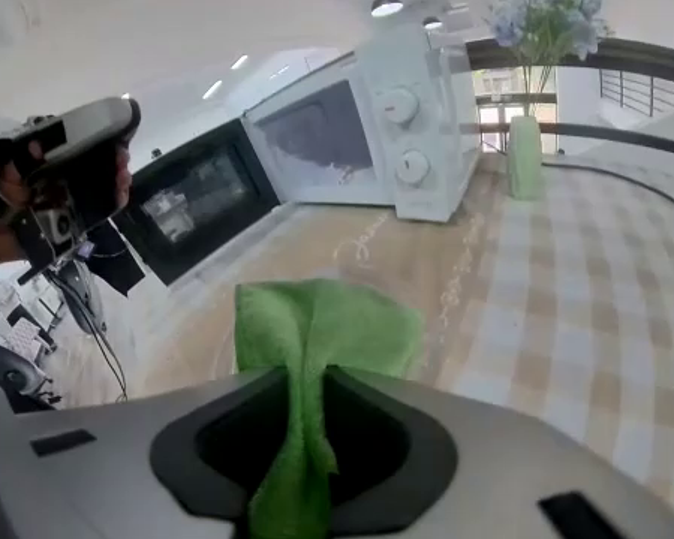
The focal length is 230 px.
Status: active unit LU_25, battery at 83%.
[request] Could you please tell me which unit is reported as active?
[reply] LU_25
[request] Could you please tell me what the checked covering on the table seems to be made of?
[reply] Fabric, or something similar
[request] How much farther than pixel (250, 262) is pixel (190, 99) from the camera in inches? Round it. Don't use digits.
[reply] ninety-eight inches
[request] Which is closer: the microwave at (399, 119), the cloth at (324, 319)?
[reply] the cloth
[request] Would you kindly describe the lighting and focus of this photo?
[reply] The scene is brightly lit, but the picture is somewhat soft and distorted by a wide-angle lens.
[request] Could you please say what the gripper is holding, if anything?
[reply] The gripper is holding a green cloth between its black fingers.
